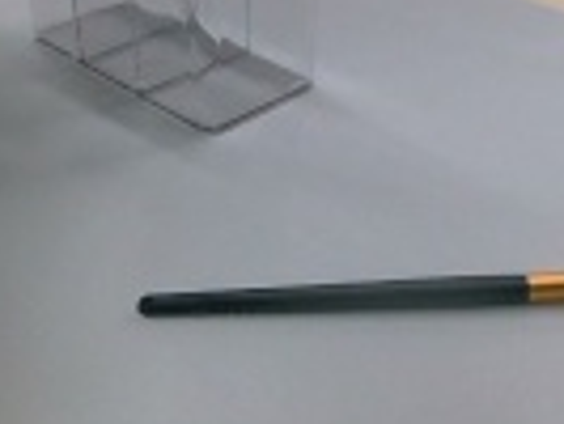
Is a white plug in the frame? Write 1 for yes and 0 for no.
0
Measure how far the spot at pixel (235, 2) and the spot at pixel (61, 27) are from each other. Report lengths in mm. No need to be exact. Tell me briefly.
Somewhere around 99mm.
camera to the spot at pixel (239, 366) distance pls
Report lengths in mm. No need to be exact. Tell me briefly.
Around 248mm.
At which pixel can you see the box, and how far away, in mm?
(231, 44), 336mm
